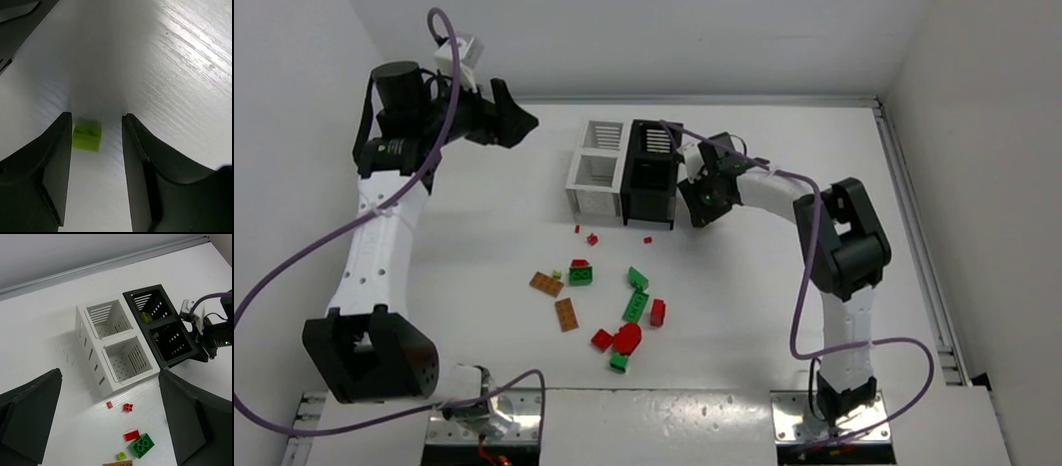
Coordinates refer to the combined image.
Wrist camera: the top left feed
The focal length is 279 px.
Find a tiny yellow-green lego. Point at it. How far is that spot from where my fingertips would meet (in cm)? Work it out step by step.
Where the fingertips would meet: pixel (96, 115), depth ≈ 14.9 cm
Tiny yellow-green lego: pixel (87, 137), depth ≈ 15.4 cm
Forward = object depth - fingertip depth = 15.4 - 14.9 = 0.5 cm
Right of the fingertips ≈ -0.5 cm
Down from the fingertips ≈ 1.3 cm
Distance = sqrt(forward^2 + right^2 + down^2) = sqrt(0.5^2 + (-0.5)^2 + 1.3^2) = 1.5 cm
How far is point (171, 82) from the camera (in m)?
0.146
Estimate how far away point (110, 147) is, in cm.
16.1
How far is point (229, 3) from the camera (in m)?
0.131
